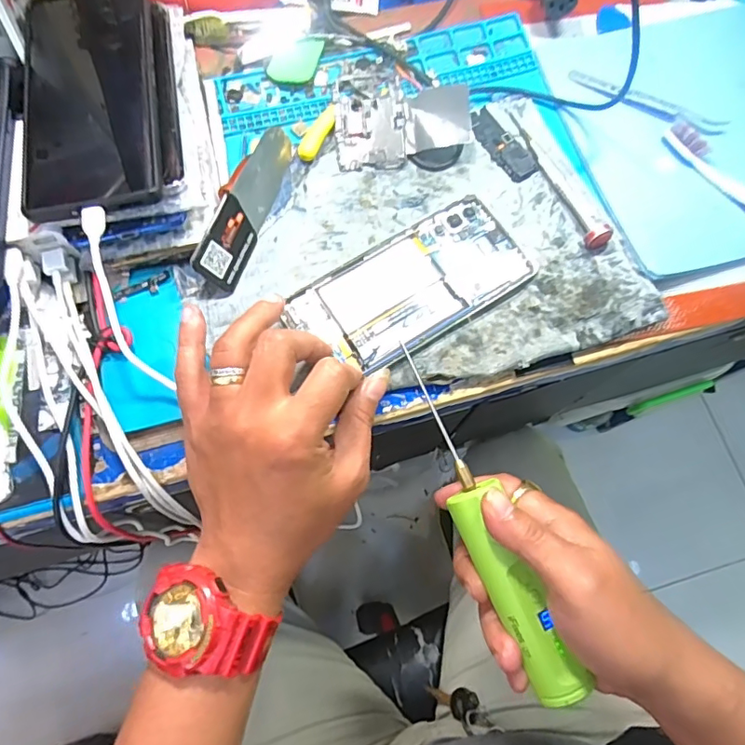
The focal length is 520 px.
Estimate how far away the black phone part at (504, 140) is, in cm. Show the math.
Edges: (472, 112), (532, 175)
True size parallel to the image plane ≈ 6.2 cm
Apparent size = √((532 - 472)² + (175 - 112)²) = 87 px
Distance from the camera = focal length · true size / apparent size = 520 · 6.2 / 87 = 37.1 cm
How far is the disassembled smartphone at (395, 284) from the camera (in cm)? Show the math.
Edges: (289, 328), (491, 212)
True size parallel to the image plane ≈ 15.0 cm
Apparent size = √((491 - 289)² + (328 - 212)²) = 233 px
Distance from the camera = focal length · true size / apparent size = 520 · 15.0 / 233 = 33.5 cm
